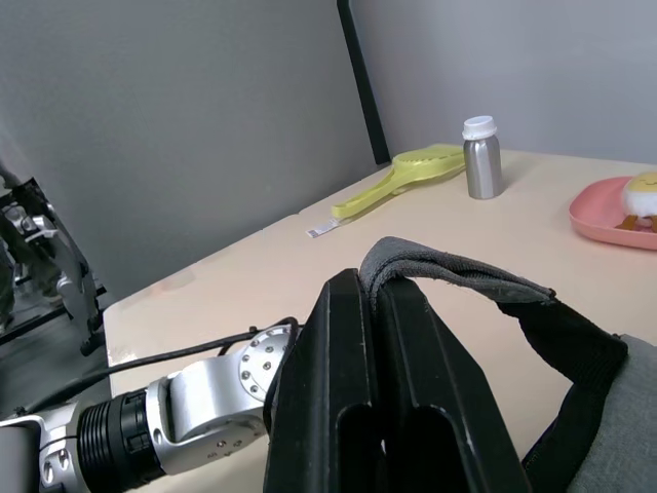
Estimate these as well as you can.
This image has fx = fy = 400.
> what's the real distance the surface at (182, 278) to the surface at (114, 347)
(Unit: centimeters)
roughly 16.5 cm
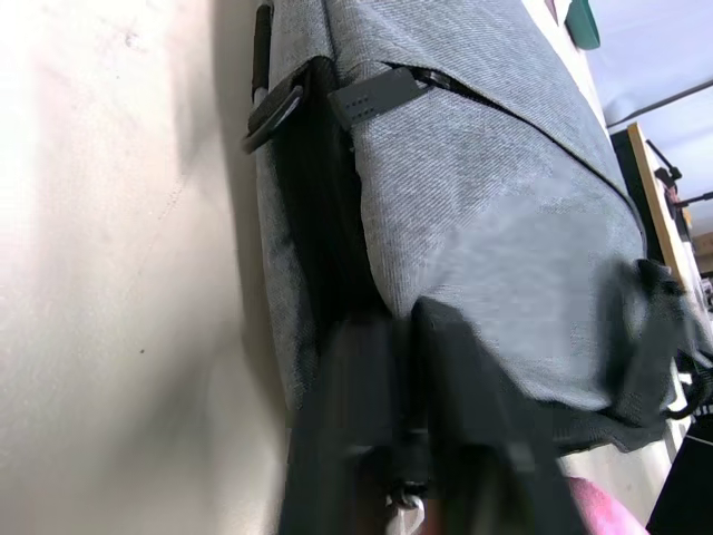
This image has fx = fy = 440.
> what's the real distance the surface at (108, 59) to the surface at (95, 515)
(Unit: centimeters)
roughly 10.6 cm
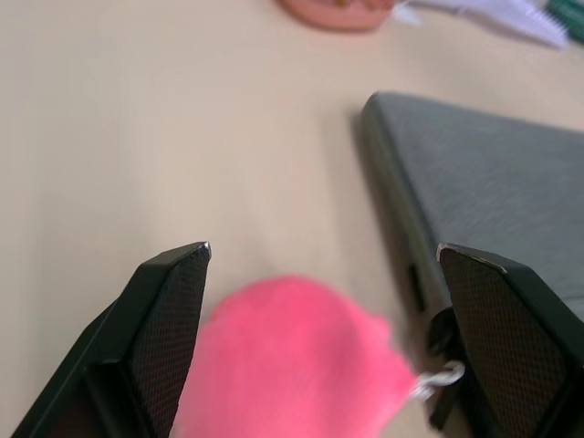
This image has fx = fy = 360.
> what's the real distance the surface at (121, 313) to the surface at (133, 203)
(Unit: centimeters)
roughly 16.0 cm
